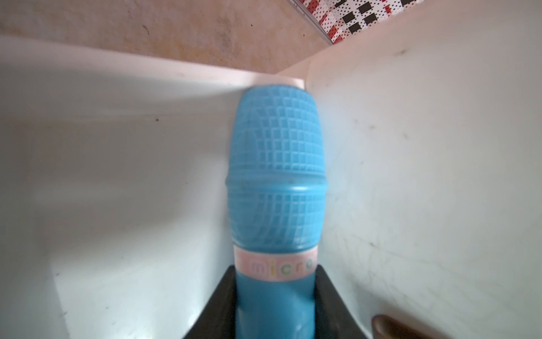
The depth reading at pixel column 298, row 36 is 342 millimetres.
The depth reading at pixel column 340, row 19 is 422 millimetres.
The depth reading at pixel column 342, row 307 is 66 millimetres.
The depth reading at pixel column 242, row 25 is 256 millimetres.
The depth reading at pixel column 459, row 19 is 45 millimetres.
